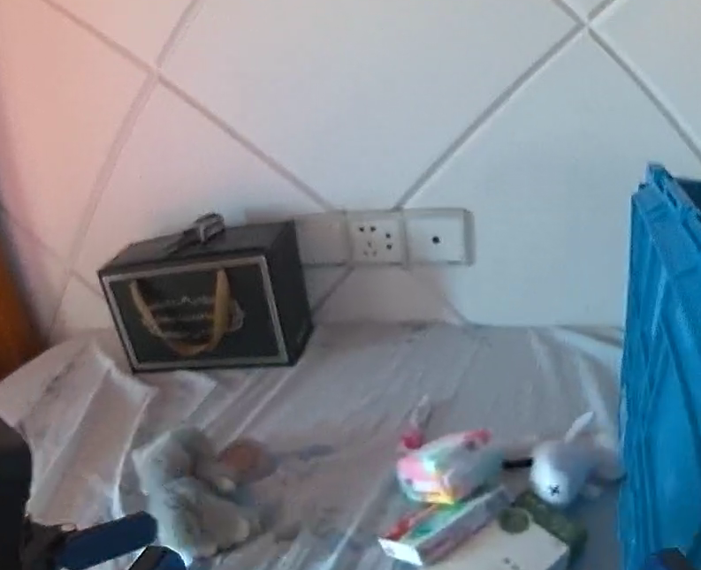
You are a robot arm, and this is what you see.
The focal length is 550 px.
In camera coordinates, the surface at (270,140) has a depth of 73 centimetres.
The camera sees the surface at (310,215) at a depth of 75 centimetres.
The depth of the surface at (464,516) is 40 centimetres.
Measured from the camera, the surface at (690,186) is 38 centimetres away.
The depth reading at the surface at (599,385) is 59 centimetres.
